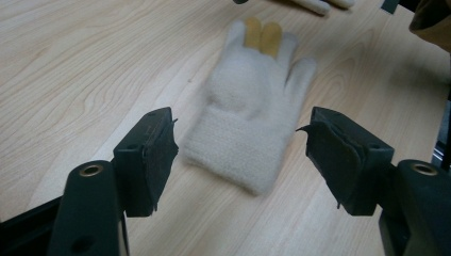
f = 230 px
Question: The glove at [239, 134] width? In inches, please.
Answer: About 3.7 inches

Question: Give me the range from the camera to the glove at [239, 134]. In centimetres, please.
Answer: About 18.9 centimetres

